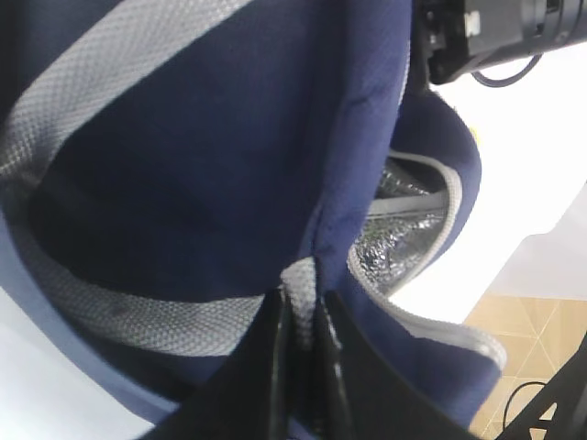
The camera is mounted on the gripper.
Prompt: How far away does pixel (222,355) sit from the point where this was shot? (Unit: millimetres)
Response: 140 millimetres

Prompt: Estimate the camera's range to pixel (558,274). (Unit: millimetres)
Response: 1249 millimetres

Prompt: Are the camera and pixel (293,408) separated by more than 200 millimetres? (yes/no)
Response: no

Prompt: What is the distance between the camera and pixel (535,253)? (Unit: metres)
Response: 1.25 metres

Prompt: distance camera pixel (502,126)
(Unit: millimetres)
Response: 453 millimetres

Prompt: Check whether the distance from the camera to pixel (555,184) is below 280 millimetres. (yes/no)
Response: no

